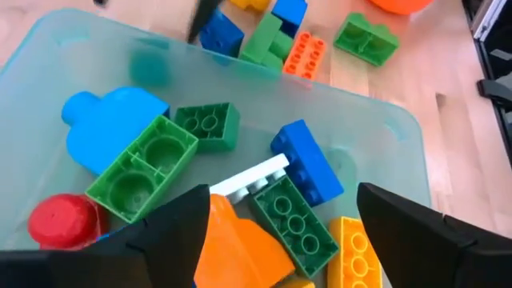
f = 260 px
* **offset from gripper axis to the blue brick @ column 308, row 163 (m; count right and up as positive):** (0.027, -0.022)
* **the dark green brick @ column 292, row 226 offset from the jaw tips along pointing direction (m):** 0.060
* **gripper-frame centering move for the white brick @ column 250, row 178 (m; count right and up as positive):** (-0.016, -0.026)
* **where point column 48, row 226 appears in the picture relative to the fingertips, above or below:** below
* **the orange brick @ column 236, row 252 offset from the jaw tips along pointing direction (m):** 0.022
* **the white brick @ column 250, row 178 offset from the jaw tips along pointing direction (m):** 0.064
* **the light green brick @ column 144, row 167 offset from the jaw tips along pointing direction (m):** 0.047
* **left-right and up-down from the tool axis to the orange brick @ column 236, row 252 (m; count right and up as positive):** (-0.023, -0.052)
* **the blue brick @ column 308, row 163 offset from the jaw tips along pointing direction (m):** 0.080
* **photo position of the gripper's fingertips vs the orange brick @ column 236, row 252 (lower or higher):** higher
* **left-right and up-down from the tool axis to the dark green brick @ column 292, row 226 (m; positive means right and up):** (0.014, -0.062)
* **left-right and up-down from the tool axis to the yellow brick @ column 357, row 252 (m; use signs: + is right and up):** (0.061, -0.079)
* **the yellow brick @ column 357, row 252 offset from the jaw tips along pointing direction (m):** 0.052
